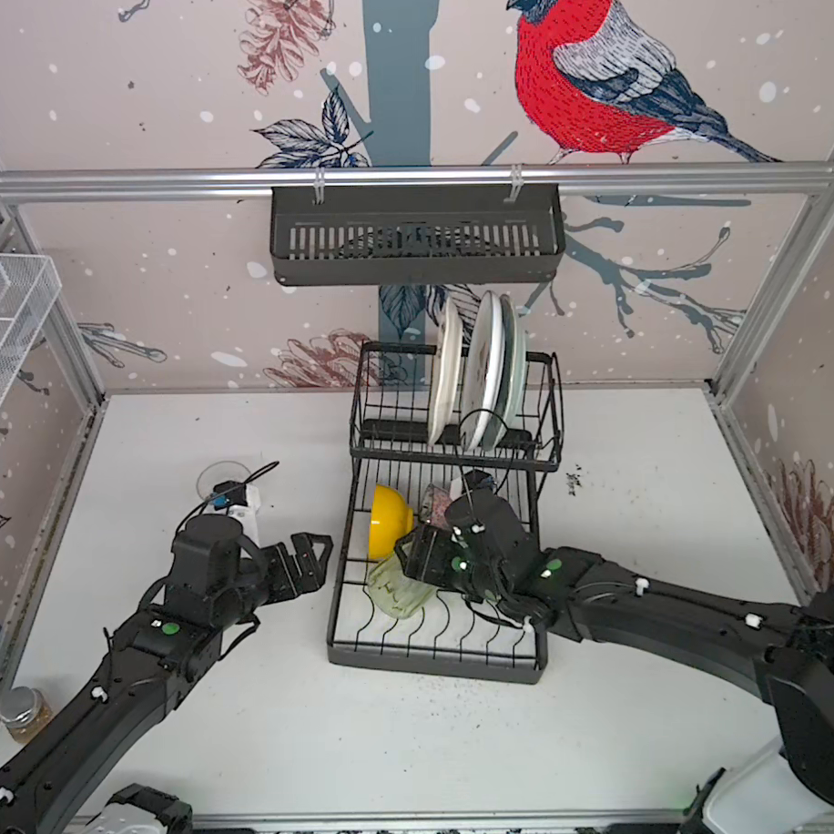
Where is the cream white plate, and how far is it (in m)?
(446, 371), 0.758 m
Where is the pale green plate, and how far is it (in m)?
(514, 341), 0.754 m
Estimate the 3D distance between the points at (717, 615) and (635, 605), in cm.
6.3
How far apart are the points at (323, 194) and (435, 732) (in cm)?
74.1
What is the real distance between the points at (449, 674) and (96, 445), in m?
0.718
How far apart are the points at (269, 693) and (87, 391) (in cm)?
69.0
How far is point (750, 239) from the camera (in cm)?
104.2
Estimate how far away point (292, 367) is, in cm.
124.3
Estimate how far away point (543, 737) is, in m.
0.845
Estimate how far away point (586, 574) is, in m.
0.617
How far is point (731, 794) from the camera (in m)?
0.597
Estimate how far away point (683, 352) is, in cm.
122.0
